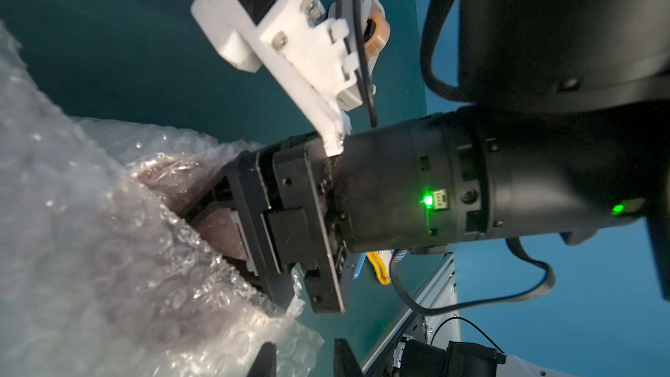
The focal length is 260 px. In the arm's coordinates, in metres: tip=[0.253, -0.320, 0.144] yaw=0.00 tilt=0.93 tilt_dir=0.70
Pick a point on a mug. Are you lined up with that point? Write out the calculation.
Mug: pixel (174, 176)
Going straight down, the gripper lands at: (177, 271)
Error right in the image ≈ -0.027 m
Error up in the image ≈ 0.056 m
Image right, in the arm's axes = (cos(yaw), sin(yaw)) = (cos(0.00), sin(0.00)) = (1.000, 0.000)
Image up, in the arm's axes = (-sin(yaw), cos(yaw)) = (0.000, 1.000)
Move = error right × image right + error up × image up = -0.027 × (1.000, 0.000) + 0.056 × (0.000, 1.000) = (-0.027, 0.056) m
Goal = tip + move = (0.253, -0.320) + (-0.027, 0.056) = (0.226, -0.264) m
Distance to move = √((-0.027)² + 0.056²) = 0.062 m
Lined up (within 0.02 m)? 0.062 ≥ 0.02, so no
